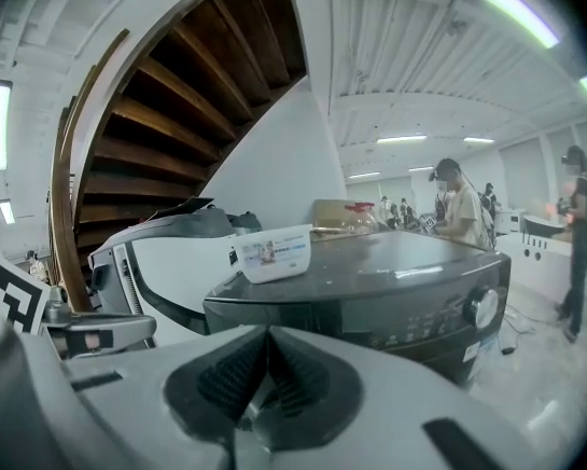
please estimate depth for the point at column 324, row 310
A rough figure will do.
about 21 centimetres
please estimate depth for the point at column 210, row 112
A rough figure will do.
about 103 centimetres
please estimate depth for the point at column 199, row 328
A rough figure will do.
about 42 centimetres
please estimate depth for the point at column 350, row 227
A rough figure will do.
about 98 centimetres
